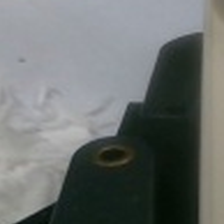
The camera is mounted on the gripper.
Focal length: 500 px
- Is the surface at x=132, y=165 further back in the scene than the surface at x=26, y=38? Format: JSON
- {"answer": false}
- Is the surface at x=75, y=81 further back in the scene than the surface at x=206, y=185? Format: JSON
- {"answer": true}
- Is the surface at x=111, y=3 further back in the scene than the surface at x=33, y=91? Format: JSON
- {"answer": true}
